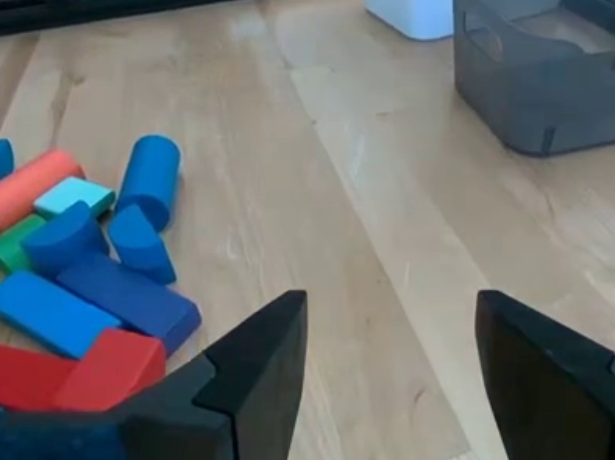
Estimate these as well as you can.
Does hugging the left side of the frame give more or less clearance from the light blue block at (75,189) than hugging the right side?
Less
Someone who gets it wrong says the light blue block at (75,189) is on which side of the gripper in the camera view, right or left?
Right
